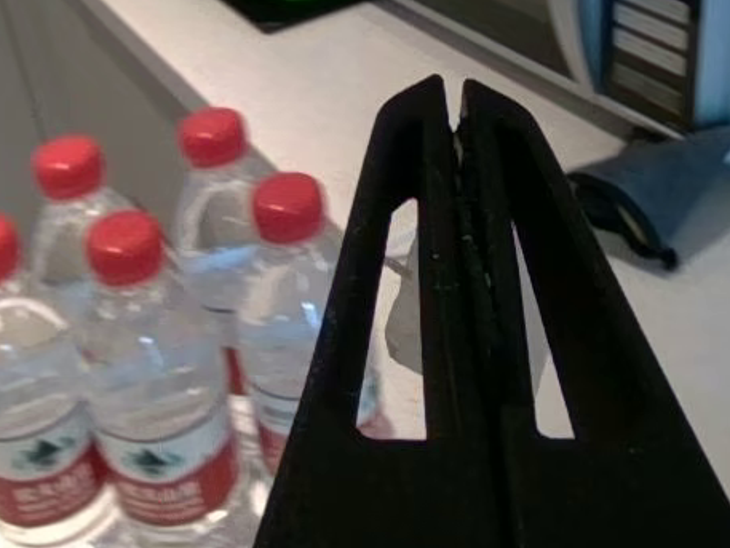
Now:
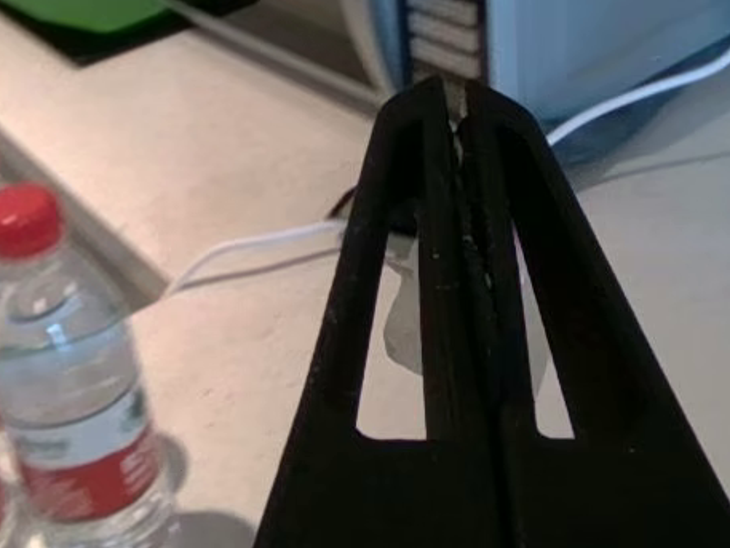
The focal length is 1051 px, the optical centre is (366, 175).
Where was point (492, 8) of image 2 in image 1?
[706, 8]
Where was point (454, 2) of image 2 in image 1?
out of view
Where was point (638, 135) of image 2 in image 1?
out of view
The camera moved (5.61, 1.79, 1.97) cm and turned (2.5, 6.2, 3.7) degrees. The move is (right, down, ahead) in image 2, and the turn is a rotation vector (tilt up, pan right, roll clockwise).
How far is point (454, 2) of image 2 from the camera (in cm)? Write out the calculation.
Match in image 1: out of view, so can't triangulate
Depth by eye ~ 68.4 cm
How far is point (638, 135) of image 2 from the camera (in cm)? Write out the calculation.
Match in image 1: out of view, so can't triangulate
Depth by eye ~ 76.7 cm
